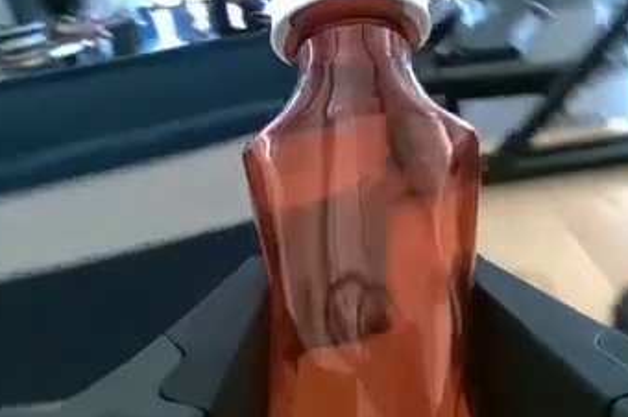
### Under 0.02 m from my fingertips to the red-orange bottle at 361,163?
nope

